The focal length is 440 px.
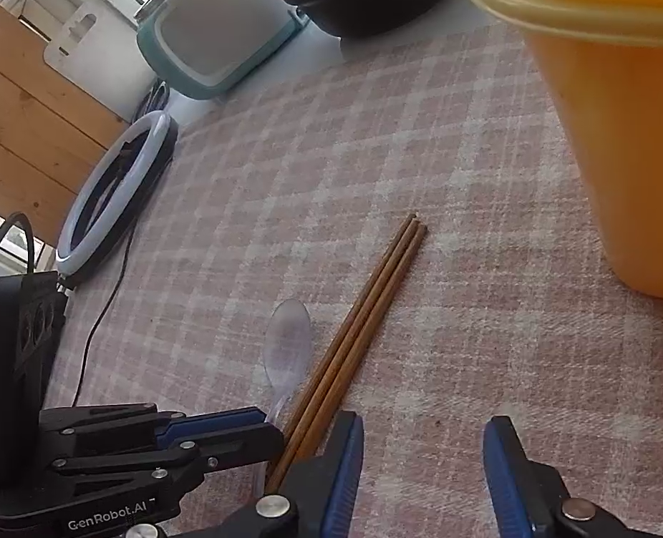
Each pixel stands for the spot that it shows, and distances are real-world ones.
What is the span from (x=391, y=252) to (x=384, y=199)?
40mm

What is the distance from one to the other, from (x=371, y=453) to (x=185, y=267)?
9.22 inches

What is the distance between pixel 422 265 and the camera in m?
0.215

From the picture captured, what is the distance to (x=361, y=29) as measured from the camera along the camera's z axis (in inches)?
14.00

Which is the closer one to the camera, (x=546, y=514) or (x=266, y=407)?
(x=546, y=514)

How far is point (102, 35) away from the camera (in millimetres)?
619

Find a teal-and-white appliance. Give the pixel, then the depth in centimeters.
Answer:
(218, 19), 41.6 centimeters

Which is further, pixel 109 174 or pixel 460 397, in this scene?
pixel 109 174

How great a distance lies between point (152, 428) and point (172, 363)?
0.107 metres

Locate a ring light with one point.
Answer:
(114, 189)

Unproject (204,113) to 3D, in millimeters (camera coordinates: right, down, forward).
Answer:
(-159, -188, 498)

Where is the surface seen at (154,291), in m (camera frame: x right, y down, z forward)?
(-0.160, 0.017, 0.372)

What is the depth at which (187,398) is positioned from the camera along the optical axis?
282mm

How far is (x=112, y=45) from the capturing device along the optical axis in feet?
2.090

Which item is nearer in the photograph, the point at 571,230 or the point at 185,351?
the point at 571,230

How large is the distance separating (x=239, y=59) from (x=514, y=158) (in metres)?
0.368

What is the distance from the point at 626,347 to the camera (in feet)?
0.456

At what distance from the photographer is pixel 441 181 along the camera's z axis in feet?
0.761

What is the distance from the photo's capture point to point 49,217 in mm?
590
